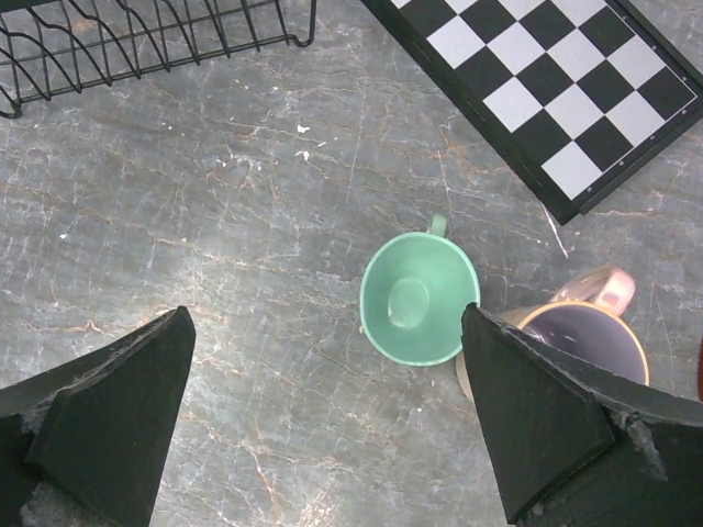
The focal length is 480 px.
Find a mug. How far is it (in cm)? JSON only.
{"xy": [575, 323], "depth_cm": 31.1}
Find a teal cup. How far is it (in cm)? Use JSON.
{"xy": [420, 286], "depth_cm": 39.4}
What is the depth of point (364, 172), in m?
0.415
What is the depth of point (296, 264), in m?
0.404
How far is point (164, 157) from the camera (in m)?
0.419
